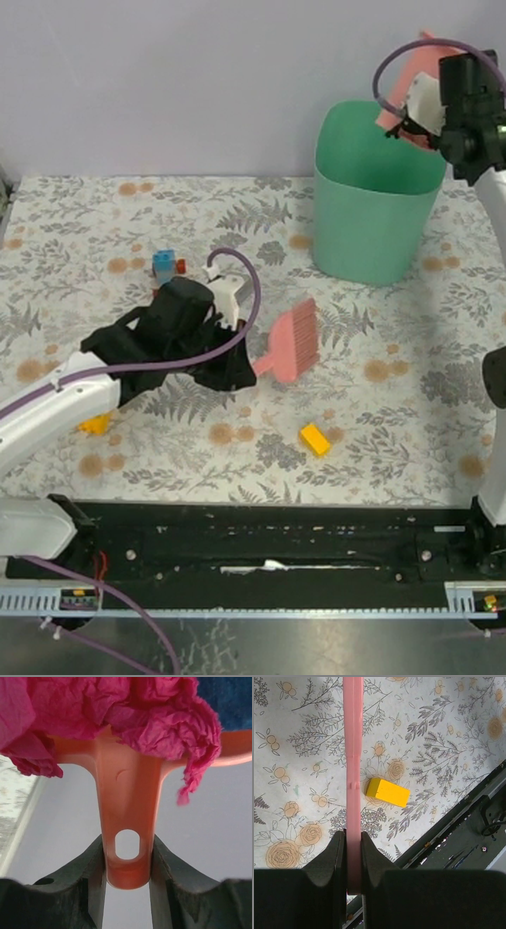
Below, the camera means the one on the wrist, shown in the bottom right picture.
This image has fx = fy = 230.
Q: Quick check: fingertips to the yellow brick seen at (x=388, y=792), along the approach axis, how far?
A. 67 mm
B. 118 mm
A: B. 118 mm
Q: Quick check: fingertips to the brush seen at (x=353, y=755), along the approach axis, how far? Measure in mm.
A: 13 mm
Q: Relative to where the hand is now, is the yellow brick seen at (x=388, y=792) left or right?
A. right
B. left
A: A. right
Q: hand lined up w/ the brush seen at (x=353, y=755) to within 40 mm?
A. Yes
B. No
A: B. No
